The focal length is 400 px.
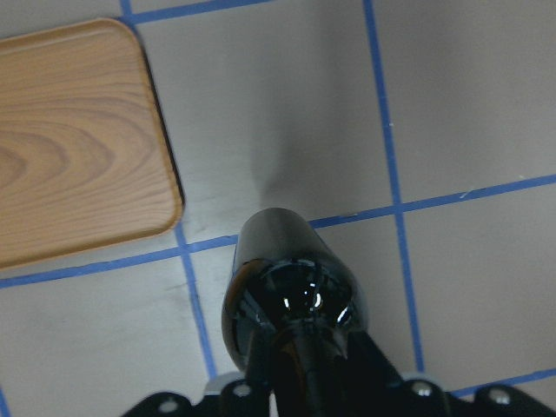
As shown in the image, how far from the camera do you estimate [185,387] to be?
46.5cm

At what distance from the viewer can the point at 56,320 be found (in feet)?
1.455

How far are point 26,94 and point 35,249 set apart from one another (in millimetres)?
161

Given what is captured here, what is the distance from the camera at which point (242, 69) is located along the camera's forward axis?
414 mm

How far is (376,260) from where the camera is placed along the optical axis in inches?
17.93

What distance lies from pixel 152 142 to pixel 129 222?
0.090 metres

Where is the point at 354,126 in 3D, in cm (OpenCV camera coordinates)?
(7.7, -8.7, 43.1)

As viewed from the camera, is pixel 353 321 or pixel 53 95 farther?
pixel 53 95

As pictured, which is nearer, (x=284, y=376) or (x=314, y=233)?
(x=284, y=376)

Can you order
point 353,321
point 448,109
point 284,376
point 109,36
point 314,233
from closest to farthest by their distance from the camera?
point 284,376 → point 353,321 → point 314,233 → point 109,36 → point 448,109

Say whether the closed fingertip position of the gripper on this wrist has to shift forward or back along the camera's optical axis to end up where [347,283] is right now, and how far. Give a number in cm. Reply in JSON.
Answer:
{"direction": "forward", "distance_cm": 3.0}

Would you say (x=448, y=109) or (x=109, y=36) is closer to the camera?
(x=109, y=36)

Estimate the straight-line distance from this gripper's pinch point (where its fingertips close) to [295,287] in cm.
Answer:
2.9

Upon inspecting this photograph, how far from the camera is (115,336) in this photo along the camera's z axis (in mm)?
450

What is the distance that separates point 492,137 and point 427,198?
0.096 meters

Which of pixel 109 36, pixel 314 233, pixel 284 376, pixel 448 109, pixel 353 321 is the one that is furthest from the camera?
pixel 448 109

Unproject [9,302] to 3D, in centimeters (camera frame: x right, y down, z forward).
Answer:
(-29.8, 10.4, 43.7)

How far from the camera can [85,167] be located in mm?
417

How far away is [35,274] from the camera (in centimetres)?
43.4

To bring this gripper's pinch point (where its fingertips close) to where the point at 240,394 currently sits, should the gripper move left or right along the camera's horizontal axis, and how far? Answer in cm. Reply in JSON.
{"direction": "left", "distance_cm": 2.3}

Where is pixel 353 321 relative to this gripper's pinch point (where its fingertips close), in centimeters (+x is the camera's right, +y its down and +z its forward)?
(2.1, -0.7, 2.3)

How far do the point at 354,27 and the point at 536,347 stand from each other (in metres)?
0.433

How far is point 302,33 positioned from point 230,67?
0.269ft

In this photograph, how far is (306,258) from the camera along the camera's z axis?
0.193 metres

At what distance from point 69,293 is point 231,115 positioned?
26.3 centimetres

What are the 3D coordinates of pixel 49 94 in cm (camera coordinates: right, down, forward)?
(-23.4, -11.5, 40.4)

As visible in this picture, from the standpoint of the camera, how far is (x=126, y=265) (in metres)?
0.438
